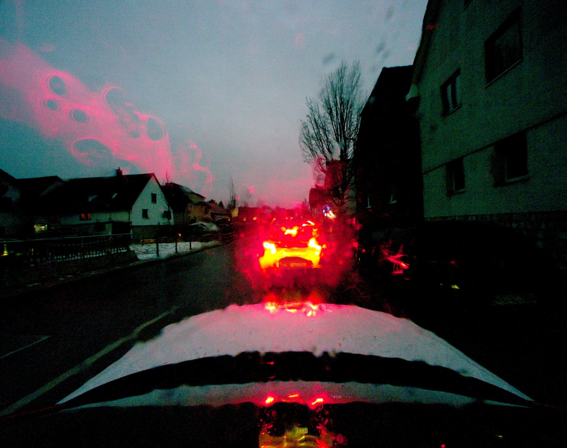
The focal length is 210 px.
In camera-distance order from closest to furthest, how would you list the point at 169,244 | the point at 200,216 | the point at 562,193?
the point at 562,193 → the point at 169,244 → the point at 200,216

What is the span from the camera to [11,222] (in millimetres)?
16960

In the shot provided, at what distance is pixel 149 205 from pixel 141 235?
467 cm

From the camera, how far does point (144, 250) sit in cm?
1348

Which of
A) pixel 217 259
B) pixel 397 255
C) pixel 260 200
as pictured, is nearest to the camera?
pixel 397 255

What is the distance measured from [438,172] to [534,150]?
11.5 feet

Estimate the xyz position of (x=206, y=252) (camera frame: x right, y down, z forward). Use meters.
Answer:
(-4.48, 1.61, 11.68)

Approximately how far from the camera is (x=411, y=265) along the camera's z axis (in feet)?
10.5

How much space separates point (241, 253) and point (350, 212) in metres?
16.6

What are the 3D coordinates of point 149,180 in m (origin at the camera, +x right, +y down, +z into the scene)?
(-20.11, -6.11, 30.95)

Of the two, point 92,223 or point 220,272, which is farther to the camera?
point 92,223

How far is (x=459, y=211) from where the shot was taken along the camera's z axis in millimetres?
7289

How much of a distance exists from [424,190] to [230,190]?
20215 mm

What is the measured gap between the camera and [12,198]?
55.9 ft

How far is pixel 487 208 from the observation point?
614cm

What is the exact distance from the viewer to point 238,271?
700cm

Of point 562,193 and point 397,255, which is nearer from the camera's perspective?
point 397,255

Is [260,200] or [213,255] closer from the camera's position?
[213,255]

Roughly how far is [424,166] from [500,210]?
3.98 meters

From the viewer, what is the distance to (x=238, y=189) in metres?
25.2

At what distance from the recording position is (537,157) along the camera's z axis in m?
4.78

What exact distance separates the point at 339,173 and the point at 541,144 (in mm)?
5956

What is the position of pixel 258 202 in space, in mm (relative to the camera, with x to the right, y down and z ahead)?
(-6168, -4294, 45245)
